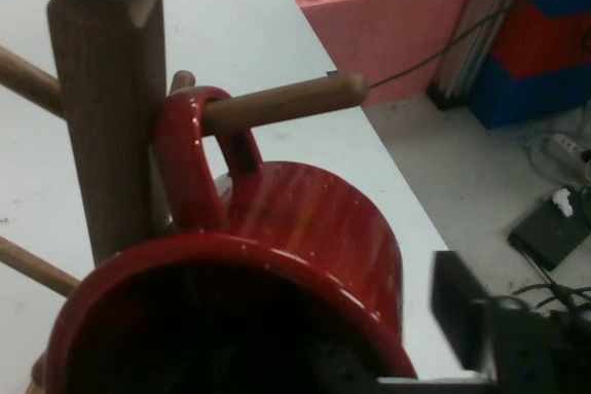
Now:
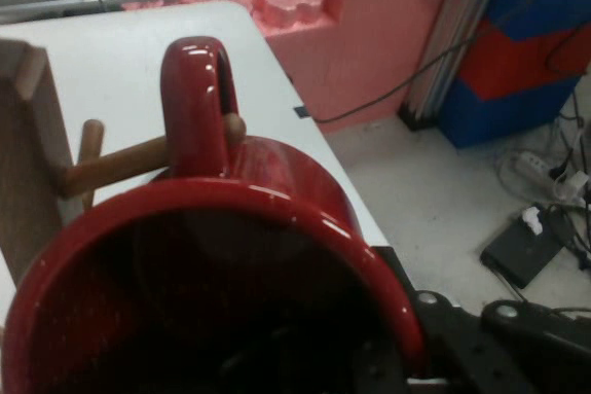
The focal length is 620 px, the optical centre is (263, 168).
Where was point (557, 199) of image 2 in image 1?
[589, 181]
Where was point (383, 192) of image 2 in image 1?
[410, 171]
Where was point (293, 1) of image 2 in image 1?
out of view
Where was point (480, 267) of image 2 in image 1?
[507, 248]
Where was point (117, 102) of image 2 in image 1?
hidden
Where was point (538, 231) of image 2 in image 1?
[568, 214]
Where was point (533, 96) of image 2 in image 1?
[568, 75]
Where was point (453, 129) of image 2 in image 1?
[484, 108]
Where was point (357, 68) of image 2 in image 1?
[386, 43]
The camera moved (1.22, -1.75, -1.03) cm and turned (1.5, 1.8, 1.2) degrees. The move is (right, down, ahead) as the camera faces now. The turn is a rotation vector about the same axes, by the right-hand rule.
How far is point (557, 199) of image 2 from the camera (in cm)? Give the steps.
In image 1: (589, 181)
Lens distortion: small
Corrected for the turn = (589, 181) rotated by (-1.5, -1.8, -1.2) degrees = (565, 190)
Disparity in y = 190 - 199 = -9 px, too small to triangulate
Depth ≈ 138.0 cm
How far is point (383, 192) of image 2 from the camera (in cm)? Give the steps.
In image 1: (410, 171)
Lens distortion: small
Corrected for the turn = (410, 171) rotated by (-1.5, -1.8, -1.2) degrees = (390, 184)
Disparity in y = 184 - 192 = -8 px, too small to triangulate
Depth ≈ 137.2 cm
